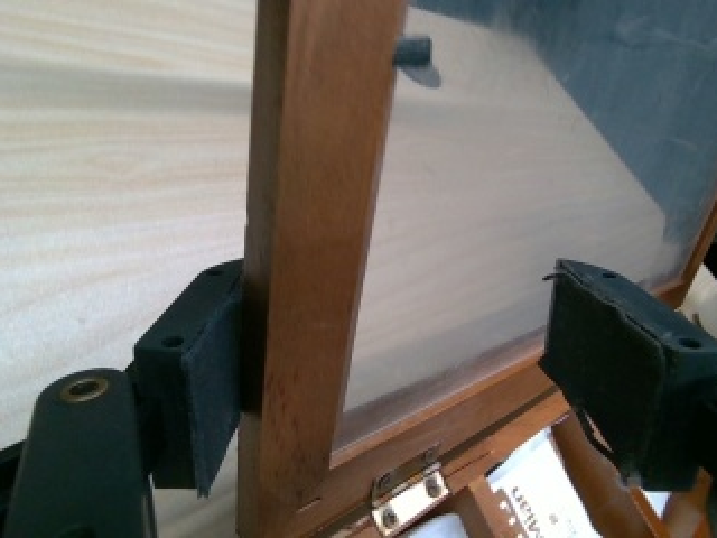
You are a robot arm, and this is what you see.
Seen from the camera, of the point at (x=252, y=404) and the point at (x=388, y=436) the further one is the point at (x=388, y=436).
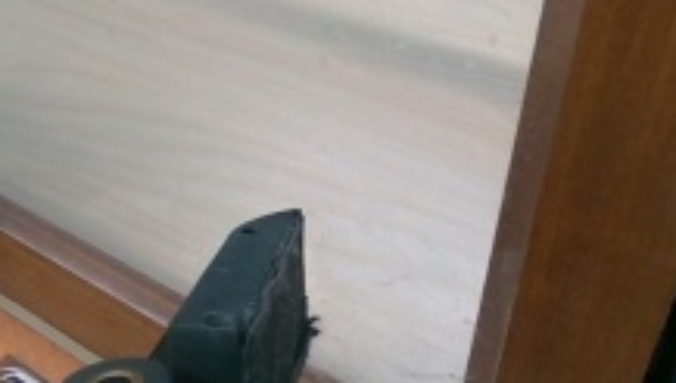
Seen from the camera, of the point at (x=51, y=340) and the point at (x=612, y=350) the further one is the point at (x=51, y=340).
